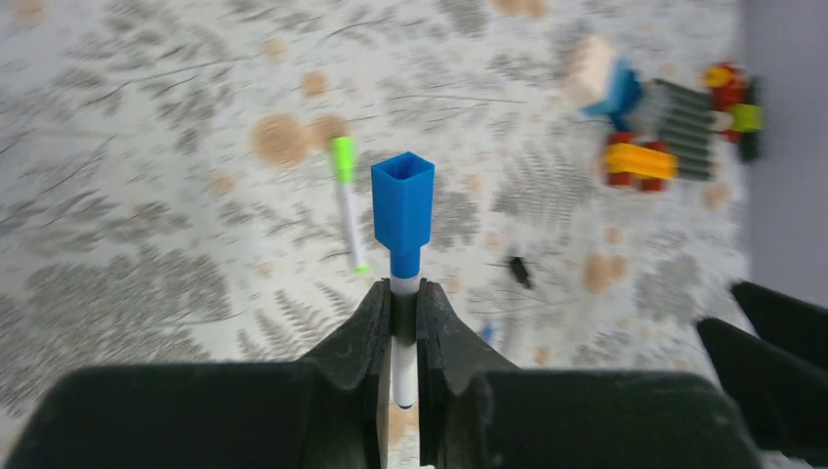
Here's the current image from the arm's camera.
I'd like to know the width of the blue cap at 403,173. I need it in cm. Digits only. 1.5
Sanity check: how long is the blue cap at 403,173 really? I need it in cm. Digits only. 3.6
